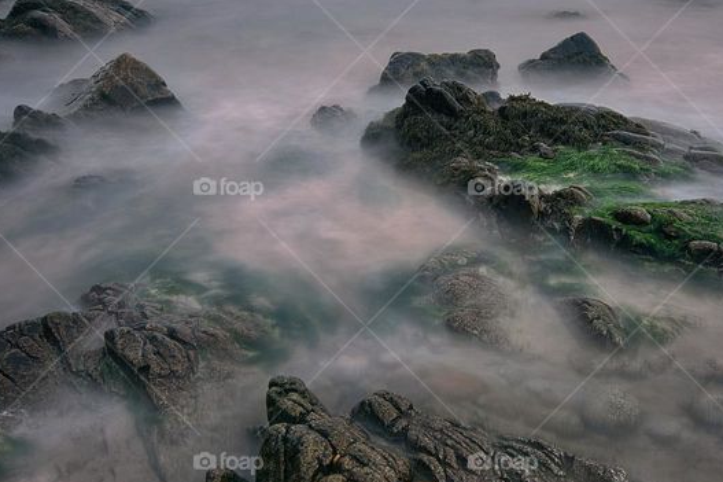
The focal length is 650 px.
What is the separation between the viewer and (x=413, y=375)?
7.33 m

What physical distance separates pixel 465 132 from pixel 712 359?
6.46 meters

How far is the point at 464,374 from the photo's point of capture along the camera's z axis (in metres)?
7.17

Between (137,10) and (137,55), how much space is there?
714 centimetres

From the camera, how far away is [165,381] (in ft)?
23.8

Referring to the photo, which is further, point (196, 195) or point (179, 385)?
point (196, 195)

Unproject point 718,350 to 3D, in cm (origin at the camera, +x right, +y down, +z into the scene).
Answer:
(398, 124, 678)

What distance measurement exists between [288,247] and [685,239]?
5.86 m

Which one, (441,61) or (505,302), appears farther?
(441,61)

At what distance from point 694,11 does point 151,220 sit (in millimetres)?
30369

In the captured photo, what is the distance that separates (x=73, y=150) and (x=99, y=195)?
2.53m

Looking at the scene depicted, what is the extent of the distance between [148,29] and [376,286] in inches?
951

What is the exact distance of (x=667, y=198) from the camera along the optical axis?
979 cm

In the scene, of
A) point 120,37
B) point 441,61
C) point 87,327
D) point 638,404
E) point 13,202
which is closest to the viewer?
point 638,404

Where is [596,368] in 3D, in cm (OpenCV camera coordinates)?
(259, 141, 689)

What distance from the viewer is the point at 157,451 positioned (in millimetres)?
6747

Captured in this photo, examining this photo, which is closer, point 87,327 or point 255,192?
point 87,327

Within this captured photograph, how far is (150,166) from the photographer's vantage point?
14060 mm

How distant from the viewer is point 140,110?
16.3 meters

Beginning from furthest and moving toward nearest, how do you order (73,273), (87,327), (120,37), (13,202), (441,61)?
(120,37) > (441,61) > (13,202) > (73,273) > (87,327)

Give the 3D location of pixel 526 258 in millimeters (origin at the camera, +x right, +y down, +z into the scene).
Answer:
(2297, 248, 8802)

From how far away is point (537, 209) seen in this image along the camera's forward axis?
923 cm

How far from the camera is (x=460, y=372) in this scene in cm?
720
